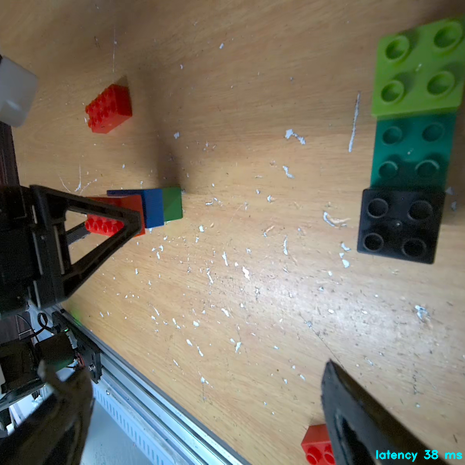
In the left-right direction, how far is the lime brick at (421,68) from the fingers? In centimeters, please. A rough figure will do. 9 cm right
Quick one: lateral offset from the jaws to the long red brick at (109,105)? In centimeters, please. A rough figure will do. 11 cm left
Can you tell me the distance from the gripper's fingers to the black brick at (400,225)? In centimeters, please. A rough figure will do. Roughly 11 cm
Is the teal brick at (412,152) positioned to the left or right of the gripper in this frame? Right
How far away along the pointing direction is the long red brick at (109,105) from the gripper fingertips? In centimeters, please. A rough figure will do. Roughly 26 cm
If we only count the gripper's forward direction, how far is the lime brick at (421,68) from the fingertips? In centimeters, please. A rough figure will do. Roughly 6 cm
